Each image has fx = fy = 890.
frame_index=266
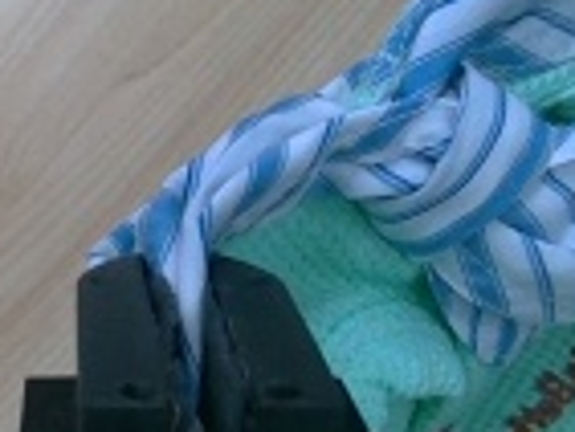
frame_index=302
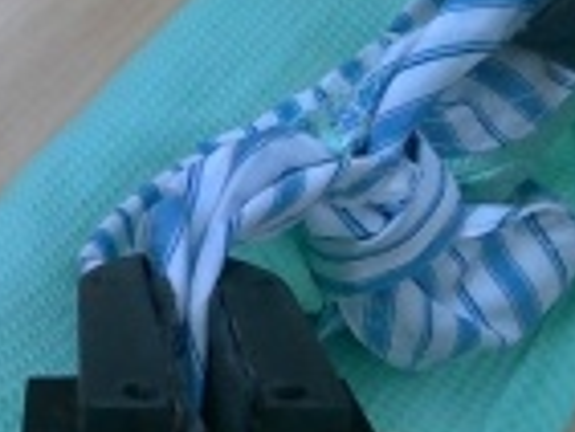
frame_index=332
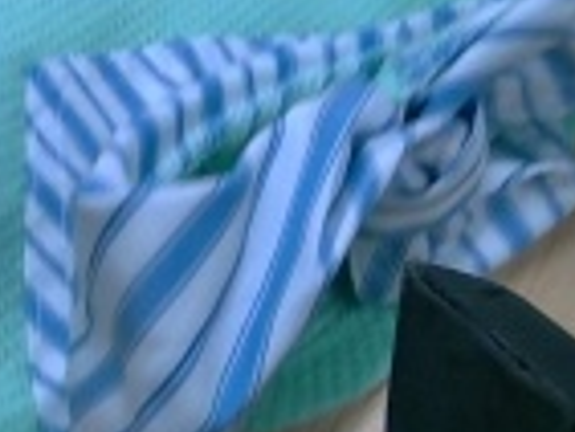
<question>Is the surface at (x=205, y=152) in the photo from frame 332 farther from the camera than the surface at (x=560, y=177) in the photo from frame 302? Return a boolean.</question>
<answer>false</answer>
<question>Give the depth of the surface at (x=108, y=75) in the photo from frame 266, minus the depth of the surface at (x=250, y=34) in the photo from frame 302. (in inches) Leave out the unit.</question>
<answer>1.3</answer>
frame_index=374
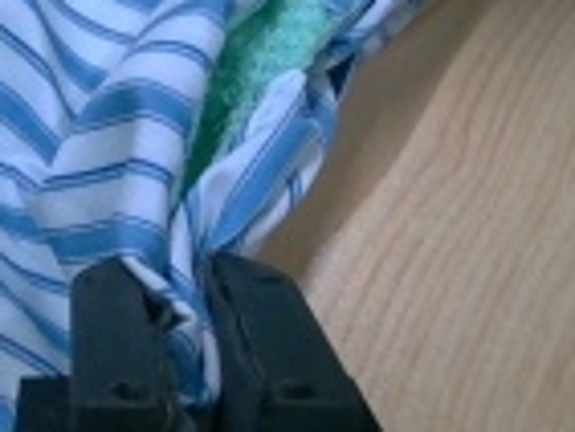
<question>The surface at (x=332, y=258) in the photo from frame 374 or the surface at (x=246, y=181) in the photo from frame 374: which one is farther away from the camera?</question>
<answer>surface at (x=332, y=258) in the photo from frame 374</answer>
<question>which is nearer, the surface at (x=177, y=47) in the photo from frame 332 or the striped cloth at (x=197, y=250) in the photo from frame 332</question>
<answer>striped cloth at (x=197, y=250) in the photo from frame 332</answer>
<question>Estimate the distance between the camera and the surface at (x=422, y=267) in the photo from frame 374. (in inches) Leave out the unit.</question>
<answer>5.3</answer>
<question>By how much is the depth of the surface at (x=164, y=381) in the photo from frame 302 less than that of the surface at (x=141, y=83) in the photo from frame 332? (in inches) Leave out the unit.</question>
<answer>2.9</answer>
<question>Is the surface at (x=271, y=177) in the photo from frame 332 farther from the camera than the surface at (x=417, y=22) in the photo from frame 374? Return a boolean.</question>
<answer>false</answer>
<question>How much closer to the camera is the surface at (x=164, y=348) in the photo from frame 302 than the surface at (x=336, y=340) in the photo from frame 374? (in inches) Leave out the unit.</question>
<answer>1.7</answer>
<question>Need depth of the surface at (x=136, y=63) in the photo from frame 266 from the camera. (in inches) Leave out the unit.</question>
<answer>10.0</answer>
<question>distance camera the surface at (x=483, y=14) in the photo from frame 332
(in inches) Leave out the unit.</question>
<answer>6.0</answer>
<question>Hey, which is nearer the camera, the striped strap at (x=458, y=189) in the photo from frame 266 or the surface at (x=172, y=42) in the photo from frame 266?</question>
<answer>striped strap at (x=458, y=189) in the photo from frame 266</answer>
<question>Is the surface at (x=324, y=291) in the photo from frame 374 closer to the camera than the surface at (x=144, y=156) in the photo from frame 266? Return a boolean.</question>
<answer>true</answer>
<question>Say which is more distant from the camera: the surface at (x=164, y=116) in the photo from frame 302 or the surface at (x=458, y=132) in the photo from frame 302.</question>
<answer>surface at (x=164, y=116) in the photo from frame 302</answer>
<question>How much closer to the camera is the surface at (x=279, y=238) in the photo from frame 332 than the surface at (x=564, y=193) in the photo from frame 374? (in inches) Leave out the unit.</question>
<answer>1.1</answer>
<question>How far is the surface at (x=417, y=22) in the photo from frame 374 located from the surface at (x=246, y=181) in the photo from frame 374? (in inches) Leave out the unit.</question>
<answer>2.7</answer>
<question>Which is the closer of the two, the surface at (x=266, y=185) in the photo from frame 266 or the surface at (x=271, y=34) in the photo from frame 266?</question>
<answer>surface at (x=266, y=185) in the photo from frame 266</answer>
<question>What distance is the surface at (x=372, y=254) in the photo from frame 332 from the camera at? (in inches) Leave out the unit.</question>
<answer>6.1</answer>
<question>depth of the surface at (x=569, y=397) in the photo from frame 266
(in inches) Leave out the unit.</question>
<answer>7.5</answer>
